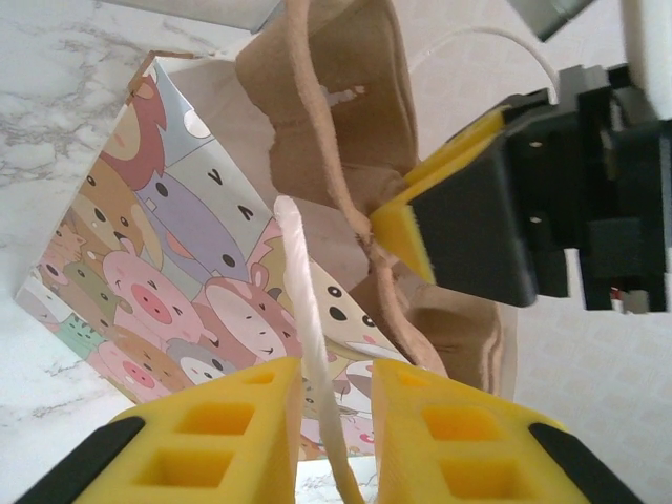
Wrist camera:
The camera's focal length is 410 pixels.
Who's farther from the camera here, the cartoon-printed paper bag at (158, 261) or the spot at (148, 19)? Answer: The spot at (148, 19)
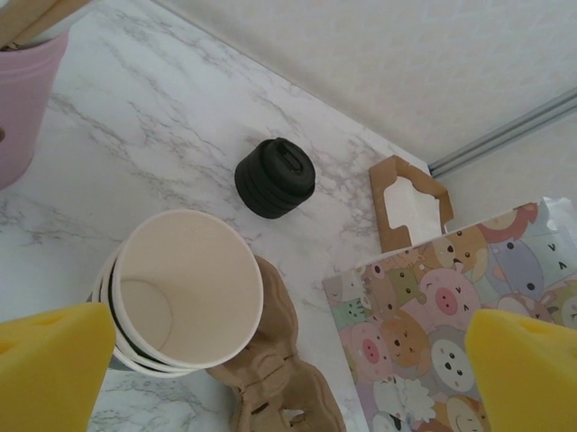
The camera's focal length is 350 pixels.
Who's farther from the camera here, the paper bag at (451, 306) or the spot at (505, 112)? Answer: The spot at (505, 112)
